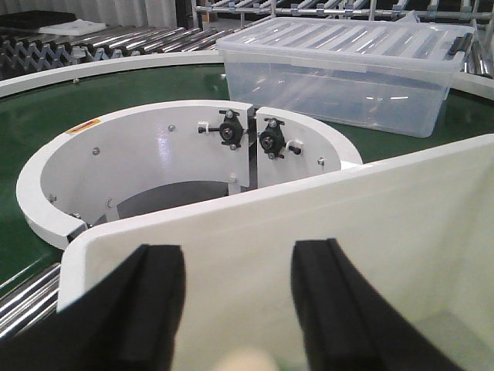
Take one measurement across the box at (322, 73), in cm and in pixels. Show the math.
Actual size ≈ 50.6 cm
Endpoints: (225, 67), (451, 81)
Apparent size = √((451 − 225)² + (81 − 67)²) = 226 px
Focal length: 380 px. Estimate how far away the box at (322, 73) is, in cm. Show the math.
Depth = focal length × actual size ÷ apparent size = 380 × 50.6 ÷ 226 = 85.1 cm
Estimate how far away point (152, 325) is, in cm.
8.7
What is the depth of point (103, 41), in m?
2.254
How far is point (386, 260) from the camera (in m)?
0.367
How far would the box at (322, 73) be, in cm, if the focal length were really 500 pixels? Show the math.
Depth = focal length × actual size ÷ apparent size = 500 × 50.6 ÷ 226 = 111.9 cm
